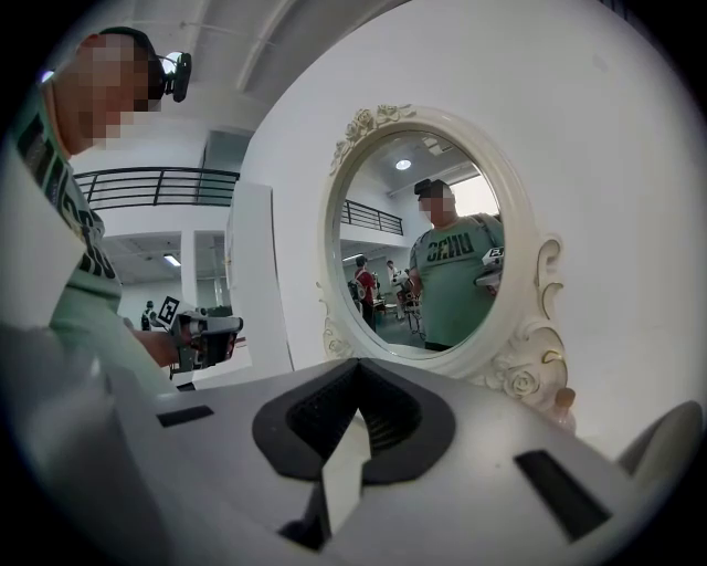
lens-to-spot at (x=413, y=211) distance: 15 inches
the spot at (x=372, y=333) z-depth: 19 inches
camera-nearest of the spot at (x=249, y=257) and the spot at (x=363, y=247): the spot at (x=363, y=247)
